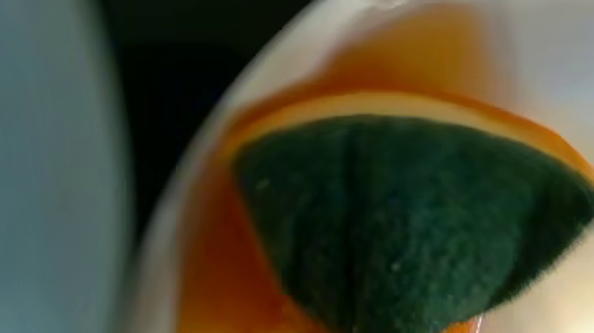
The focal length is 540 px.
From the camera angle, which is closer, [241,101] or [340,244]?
[340,244]

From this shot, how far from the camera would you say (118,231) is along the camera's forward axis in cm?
9.9

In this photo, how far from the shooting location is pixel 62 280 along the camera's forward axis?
98 millimetres

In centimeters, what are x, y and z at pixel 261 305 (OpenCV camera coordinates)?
(-0.6, 2.6, 10.1)

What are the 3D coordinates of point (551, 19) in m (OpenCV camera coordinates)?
(0.052, -0.031, 0.104)

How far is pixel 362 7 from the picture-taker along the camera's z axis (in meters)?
0.101

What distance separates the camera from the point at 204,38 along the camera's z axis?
0.098m

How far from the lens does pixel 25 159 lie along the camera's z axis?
0.095 m

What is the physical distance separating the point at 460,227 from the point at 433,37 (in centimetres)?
4.2

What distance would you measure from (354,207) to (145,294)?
44mm

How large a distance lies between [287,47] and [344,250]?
0.041m

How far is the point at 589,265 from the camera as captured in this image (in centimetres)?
11.0

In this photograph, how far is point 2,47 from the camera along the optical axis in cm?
9.3

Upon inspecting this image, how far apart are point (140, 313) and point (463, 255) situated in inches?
2.30

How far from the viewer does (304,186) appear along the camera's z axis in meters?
0.084

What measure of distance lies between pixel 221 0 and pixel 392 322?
0.062 m

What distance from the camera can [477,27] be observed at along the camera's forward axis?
103 millimetres

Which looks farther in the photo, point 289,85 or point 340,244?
point 289,85

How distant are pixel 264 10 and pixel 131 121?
0.099 feet

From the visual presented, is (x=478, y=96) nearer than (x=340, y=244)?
No

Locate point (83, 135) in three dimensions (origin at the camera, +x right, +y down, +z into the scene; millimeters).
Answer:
(-35, -5, 96)
